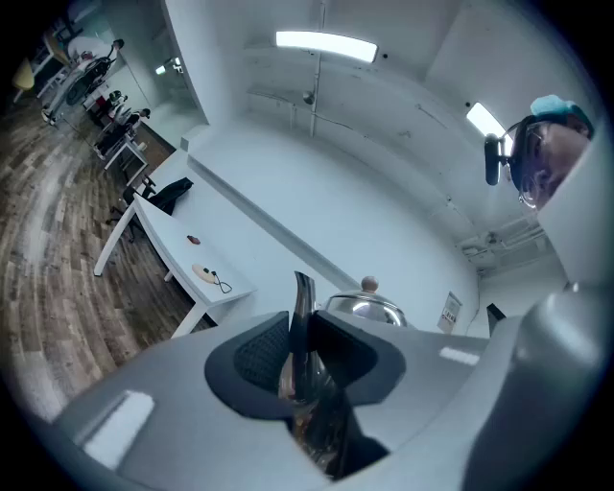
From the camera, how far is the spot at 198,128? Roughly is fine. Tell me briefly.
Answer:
195 cm from the camera.
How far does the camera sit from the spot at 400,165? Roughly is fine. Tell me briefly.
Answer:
Roughly 167 cm.
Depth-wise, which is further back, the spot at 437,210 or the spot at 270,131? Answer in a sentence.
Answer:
The spot at 270,131 is further away.
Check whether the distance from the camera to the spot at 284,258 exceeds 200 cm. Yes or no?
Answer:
no
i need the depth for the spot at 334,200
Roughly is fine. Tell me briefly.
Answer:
Roughly 176 cm.
